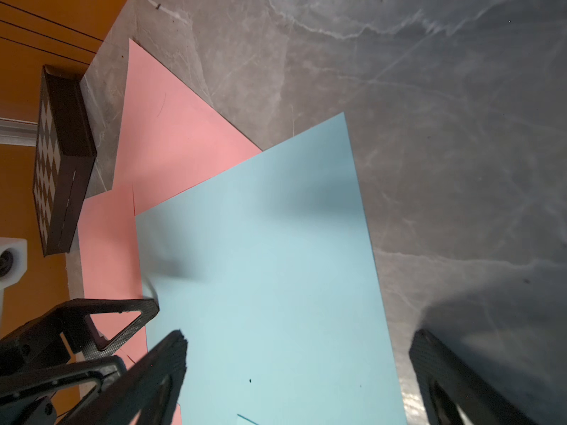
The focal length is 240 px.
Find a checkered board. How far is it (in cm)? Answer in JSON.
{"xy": [55, 160], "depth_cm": 35.7}
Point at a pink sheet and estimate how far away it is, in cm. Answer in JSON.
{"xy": [172, 147], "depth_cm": 21.5}
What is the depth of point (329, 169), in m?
0.120
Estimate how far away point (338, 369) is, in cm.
12.3
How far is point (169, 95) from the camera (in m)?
0.213
